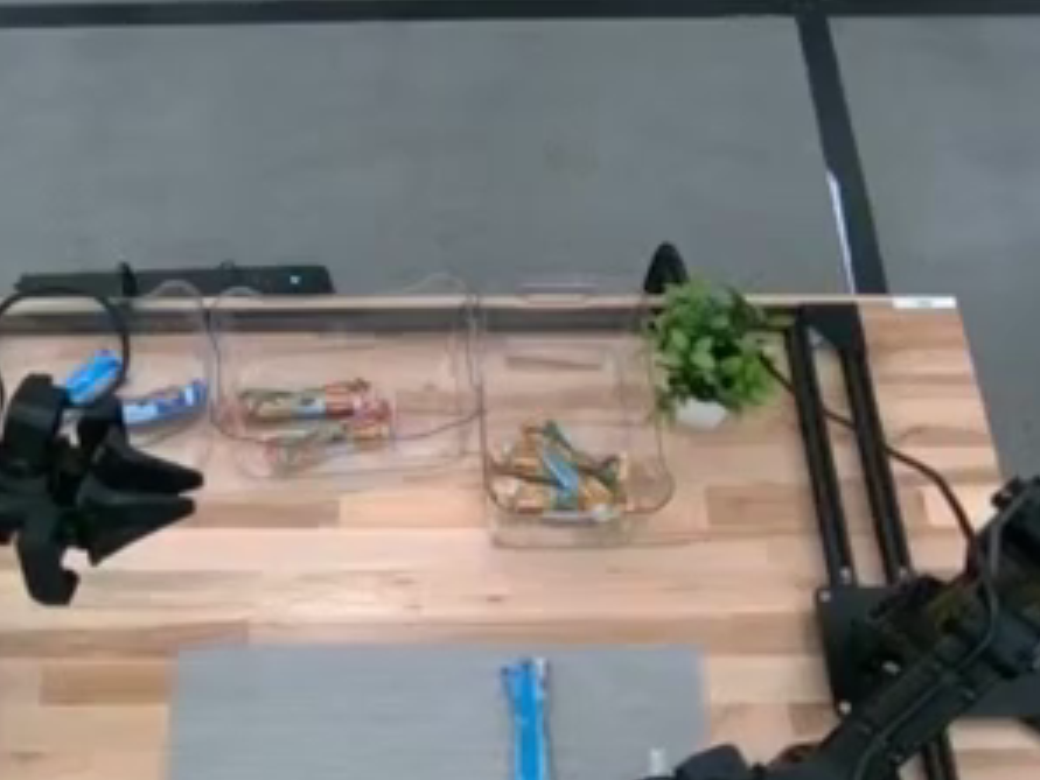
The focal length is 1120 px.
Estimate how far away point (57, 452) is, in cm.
78.6
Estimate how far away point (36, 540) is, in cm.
70.2
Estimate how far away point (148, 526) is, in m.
0.773
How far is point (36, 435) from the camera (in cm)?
74.3
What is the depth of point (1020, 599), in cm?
73.6
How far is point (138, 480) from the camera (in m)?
0.810
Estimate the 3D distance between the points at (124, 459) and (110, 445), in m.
0.014
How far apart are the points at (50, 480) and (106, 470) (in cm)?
5.8
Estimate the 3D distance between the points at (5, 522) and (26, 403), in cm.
9.4
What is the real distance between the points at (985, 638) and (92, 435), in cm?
60.9
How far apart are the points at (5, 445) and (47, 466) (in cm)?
3.4
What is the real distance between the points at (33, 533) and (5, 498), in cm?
8.0
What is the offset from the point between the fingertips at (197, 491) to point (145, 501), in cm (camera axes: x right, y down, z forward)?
-3.2, 0.7, -2.6
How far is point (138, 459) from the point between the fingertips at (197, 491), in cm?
5.2
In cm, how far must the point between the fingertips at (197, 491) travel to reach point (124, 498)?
5.4
